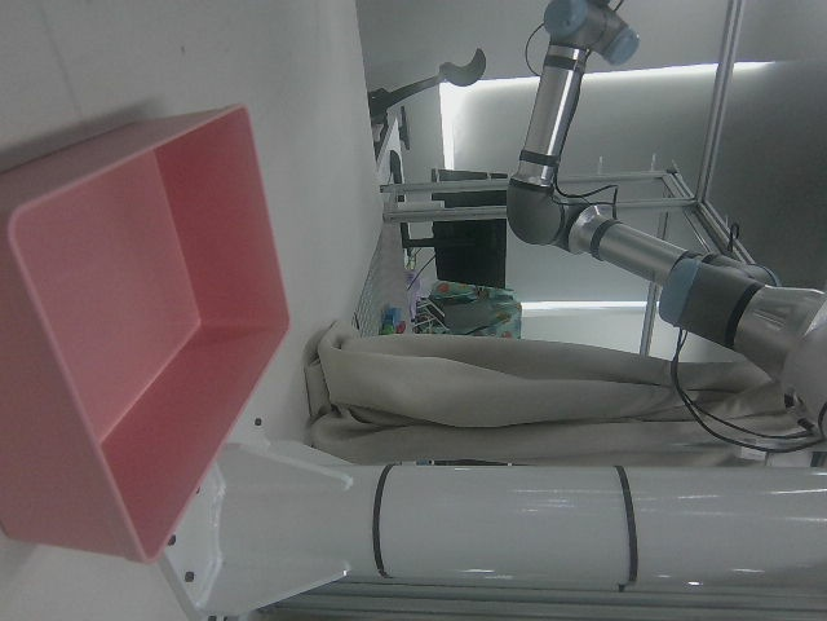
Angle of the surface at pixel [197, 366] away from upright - 2 degrees
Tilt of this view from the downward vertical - 83 degrees
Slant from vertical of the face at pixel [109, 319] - 90 degrees
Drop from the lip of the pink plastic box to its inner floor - 9.7 cm
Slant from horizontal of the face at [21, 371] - 87 degrees
